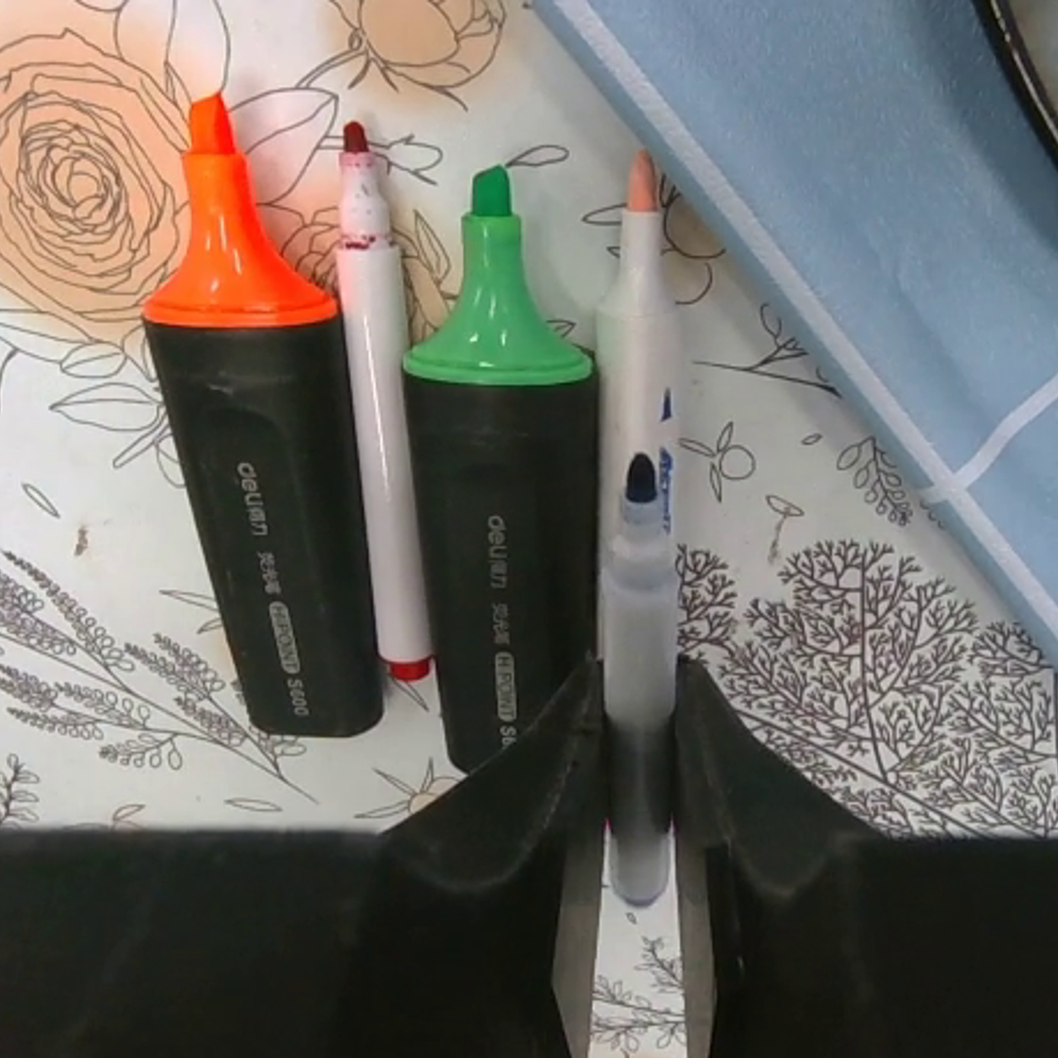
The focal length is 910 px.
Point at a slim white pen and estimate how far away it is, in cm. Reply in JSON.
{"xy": [367, 259], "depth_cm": 12.5}
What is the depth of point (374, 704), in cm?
16.0
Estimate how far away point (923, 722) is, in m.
0.17
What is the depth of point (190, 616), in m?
0.16
